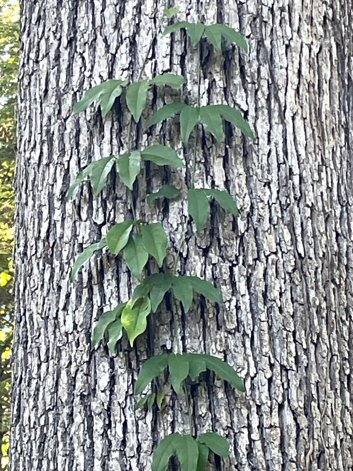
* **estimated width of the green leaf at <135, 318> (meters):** 0.05
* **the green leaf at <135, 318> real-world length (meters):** 0.10
